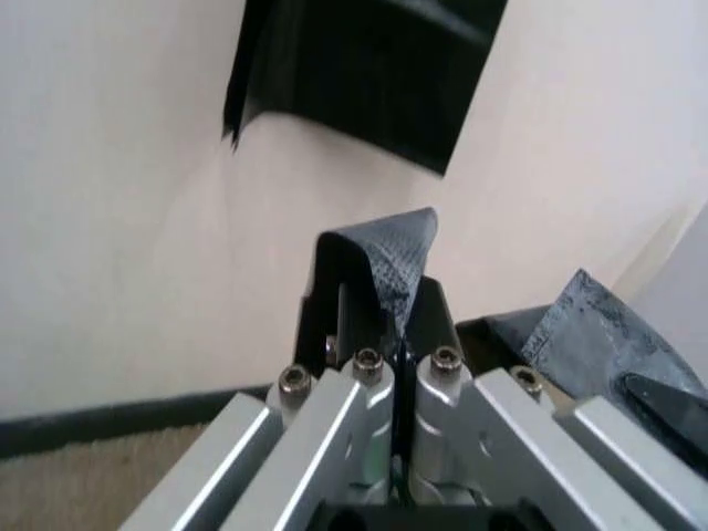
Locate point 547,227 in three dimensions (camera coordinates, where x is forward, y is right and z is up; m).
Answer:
(0.656, 0.361, 0.053)

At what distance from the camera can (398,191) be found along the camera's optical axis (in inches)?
19.41

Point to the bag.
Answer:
(387, 259)

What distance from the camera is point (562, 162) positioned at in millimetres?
588

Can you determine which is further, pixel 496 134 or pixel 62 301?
pixel 496 134

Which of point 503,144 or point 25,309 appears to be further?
point 503,144

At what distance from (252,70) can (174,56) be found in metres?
0.084

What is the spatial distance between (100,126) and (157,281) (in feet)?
0.483

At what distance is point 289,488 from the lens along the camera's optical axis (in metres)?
0.060

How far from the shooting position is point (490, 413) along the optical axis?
7.2 centimetres

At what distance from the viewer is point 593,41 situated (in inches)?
19.57

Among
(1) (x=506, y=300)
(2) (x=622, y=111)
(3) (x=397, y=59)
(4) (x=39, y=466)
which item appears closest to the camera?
(3) (x=397, y=59)

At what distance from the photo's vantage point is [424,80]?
1.212 feet

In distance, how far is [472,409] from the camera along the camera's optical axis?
0.078m

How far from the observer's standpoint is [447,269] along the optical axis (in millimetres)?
608

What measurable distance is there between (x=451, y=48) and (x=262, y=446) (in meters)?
0.363

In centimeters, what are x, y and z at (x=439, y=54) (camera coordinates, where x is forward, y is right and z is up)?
(35.9, 8.9, 15.9)

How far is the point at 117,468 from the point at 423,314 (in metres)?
0.557
